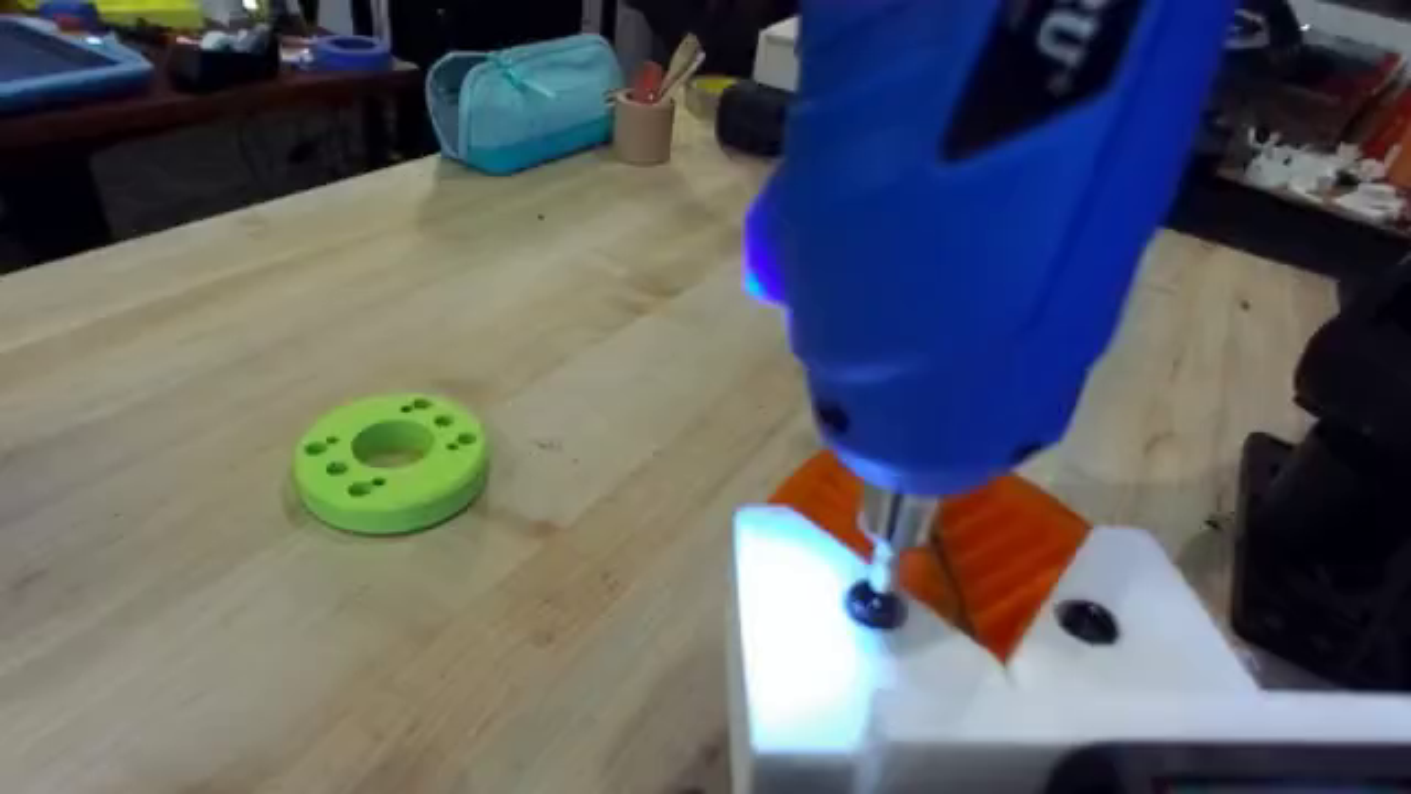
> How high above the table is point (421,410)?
21 mm
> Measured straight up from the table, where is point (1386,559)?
35 mm
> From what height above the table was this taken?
278 mm
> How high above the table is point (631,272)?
0 mm
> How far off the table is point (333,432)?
20 mm
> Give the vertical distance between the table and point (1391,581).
29 mm
